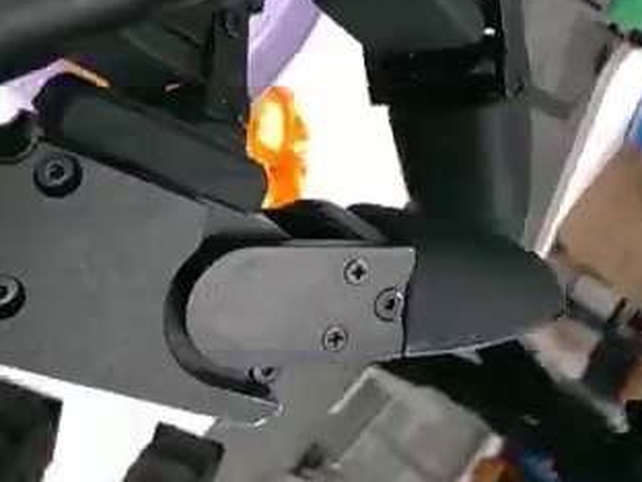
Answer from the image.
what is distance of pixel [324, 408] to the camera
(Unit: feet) 12 feet
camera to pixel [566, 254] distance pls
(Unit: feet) 4 feet
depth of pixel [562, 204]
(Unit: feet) 4 feet
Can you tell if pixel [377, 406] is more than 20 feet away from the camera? no
